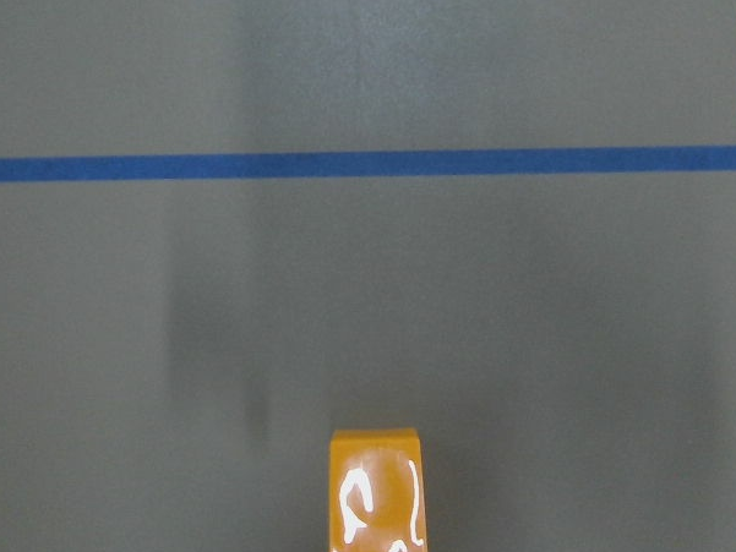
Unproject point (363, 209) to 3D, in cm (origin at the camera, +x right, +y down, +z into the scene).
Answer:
(-0.2, -2.6, 22.2)

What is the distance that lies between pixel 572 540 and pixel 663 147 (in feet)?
0.505

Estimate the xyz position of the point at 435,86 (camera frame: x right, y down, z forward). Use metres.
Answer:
(0.027, -0.076, 0.226)

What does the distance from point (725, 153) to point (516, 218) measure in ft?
0.281

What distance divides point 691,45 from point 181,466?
259 mm

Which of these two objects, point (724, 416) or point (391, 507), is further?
point (724, 416)

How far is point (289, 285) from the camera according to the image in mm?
220

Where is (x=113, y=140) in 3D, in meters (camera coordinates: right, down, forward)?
(-0.103, -0.055, 0.226)

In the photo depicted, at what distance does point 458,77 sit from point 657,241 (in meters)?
0.100

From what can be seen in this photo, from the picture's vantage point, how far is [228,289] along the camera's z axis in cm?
22.1

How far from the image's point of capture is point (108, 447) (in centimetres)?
21.7

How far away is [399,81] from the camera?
0.226 meters

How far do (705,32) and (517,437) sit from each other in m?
0.177

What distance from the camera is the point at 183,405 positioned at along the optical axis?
21.7cm

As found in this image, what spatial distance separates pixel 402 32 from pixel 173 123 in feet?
0.325

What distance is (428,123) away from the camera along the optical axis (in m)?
0.225

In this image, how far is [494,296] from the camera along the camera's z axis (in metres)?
0.219

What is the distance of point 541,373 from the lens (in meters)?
0.216

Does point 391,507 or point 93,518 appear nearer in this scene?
point 391,507

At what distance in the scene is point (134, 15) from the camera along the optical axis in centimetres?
23.0
